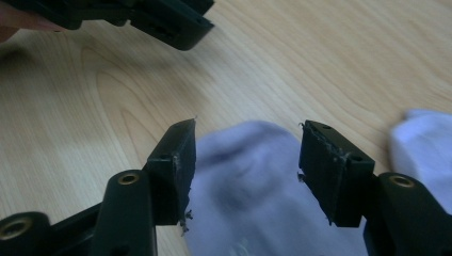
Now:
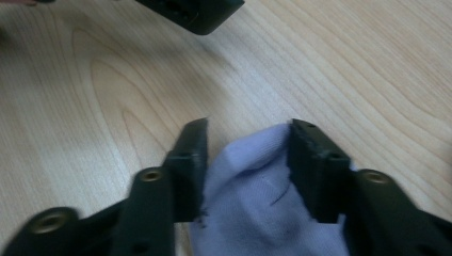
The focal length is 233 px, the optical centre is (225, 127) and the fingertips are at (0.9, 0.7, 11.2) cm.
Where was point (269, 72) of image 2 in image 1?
[239, 78]
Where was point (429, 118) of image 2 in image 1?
[363, 112]
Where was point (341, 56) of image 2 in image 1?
[296, 65]
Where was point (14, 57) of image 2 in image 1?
[34, 70]
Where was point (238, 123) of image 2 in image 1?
[213, 118]
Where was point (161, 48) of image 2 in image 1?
[153, 61]
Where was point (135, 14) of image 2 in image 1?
[133, 36]
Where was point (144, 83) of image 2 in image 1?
[139, 89]
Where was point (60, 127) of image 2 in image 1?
[71, 124]
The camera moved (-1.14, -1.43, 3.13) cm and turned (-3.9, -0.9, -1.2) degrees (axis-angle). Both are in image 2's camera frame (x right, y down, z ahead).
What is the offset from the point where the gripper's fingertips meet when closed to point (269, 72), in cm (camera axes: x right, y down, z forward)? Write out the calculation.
Match in image 1: (239, 78)
Lens distortion: small
With the camera's turn undone = (239, 78) rotated by (3.9, 0.9, 1.2) degrees = (244, 61)
Shift in x = 244 - 269 = -25 px
Pixels from centre = 244 - 225 = 19 px
Depth = (focal length * move right - pixels from centre * move ahead) / shift = (233 * (-1.14) - 19 * 3.13) / (-25) = (-265.62 - 59.47) / (-25) = -325.09 / (-25) = 13.0 cm
Right of the camera = (x - centre x) * depth / focal length = (269 - 225) * 13.0 / 233 = 2.5 cm
Down from the camera = (y - centre y) * depth / focal length = (72 - 127) * 13.0 / 233 = -3.1 cm
Offset = (right, down, depth) - fingertips = (2.5, -3.1, 13.0) - (0.9, 0.7, 11.2) = (1.6, -3.8, 1.8) cm
Is that point where the fingertips would close? no
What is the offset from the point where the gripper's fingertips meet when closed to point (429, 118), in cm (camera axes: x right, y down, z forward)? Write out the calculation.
Match in image 1: (363, 112)
Lens distortion: small
With the camera's turn undone = (363, 112) rotated by (3.9, 0.9, 1.2) degrees = (369, 99)
Shift in x = 369 - 429 = -60 px
Pixels from centre = 369 - 225 = 144 px
Depth = (focal length * move right - pixels from centre * move ahead) / shift = (233 * (-1.14) - 144 * 3.13) / (-60) = (-265.62 - 450.72) / (-60) = -716.34 / (-60) = 11.9 cm
Right of the camera = (x - centre x) * depth / focal length = (429 - 225) * 11.9 / 233 = 10.4 cm
Down from the camera = (y - centre y) * depth / focal length = (118 - 127) * 11.9 / 233 = -0.5 cm
Offset = (right, down, depth) - fingertips = (10.4, -0.5, 11.9) - (0.9, 0.7, 11.2) = (9.5, -1.2, 0.7) cm
Is that point where the fingertips would close? no
